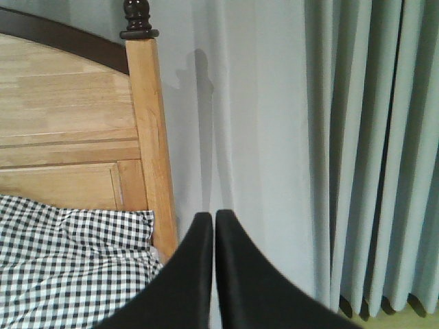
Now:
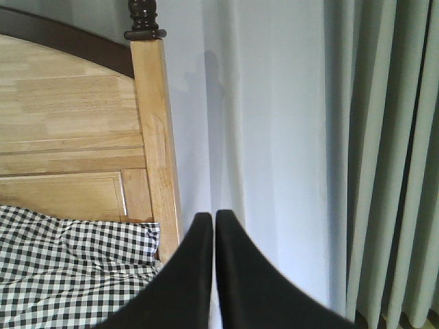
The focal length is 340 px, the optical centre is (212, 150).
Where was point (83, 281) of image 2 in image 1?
[82, 263]
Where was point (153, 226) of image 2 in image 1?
[148, 214]
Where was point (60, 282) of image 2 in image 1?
[61, 265]
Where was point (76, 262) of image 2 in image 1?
[75, 247]
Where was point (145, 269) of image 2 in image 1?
[140, 253]
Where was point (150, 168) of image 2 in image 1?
[144, 159]
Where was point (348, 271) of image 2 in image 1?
[331, 256]
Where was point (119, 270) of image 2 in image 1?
[115, 254]
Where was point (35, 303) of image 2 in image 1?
[38, 283]
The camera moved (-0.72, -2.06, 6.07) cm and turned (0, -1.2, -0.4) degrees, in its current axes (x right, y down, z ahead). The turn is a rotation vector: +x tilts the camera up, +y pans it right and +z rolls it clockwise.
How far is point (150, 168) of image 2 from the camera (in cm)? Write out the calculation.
Same point in image 1: (144, 159)
Lens distortion: small
With the camera's turn undone = (144, 159) rotated by (0, 1.2, 0.4) degrees = (151, 159)
Shift in y = 159 - 168 = -9 px, too small to triangulate
Depth ≈ 81.7 cm
